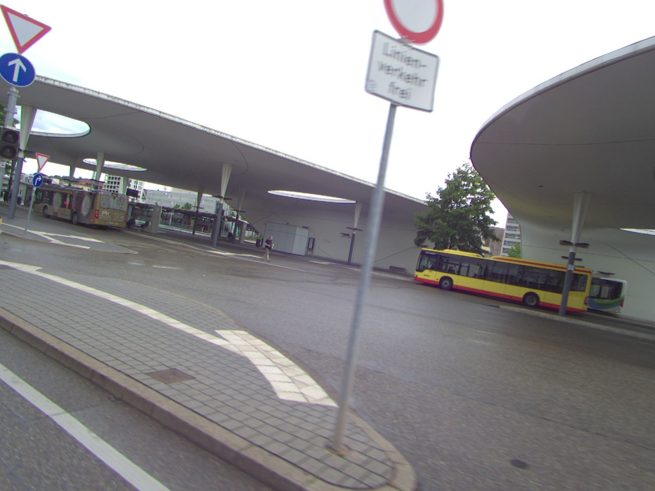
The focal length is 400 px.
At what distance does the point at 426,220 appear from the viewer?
3478 cm

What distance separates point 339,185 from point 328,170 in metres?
3.07

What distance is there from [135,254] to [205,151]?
566 inches

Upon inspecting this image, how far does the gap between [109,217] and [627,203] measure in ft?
118

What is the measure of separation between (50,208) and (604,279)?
160ft

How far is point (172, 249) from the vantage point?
24640mm

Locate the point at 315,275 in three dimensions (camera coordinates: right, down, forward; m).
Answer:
(-0.66, 1.63, 22.28)

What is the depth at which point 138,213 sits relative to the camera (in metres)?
40.3

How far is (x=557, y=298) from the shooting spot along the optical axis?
87.0 feet

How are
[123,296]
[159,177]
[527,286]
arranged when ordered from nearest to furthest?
[123,296] < [527,286] < [159,177]

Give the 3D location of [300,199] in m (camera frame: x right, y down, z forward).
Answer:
(-3.50, -5.75, 53.52)

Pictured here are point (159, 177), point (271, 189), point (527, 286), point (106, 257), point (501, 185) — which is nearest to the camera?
point (106, 257)

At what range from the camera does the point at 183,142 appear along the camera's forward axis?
28.7 meters

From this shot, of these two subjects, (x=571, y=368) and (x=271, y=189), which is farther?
(x=271, y=189)

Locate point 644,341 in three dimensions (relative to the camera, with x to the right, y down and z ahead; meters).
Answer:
(13.37, 3.87, 16.56)

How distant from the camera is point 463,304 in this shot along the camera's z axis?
19.9m

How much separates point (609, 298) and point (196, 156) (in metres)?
36.0

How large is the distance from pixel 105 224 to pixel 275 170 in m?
14.2

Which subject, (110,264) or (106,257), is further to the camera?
(106,257)

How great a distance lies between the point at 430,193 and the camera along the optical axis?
1357 inches

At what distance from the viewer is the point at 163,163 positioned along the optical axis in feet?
134

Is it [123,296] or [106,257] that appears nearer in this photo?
[123,296]

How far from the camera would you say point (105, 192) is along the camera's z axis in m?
32.7
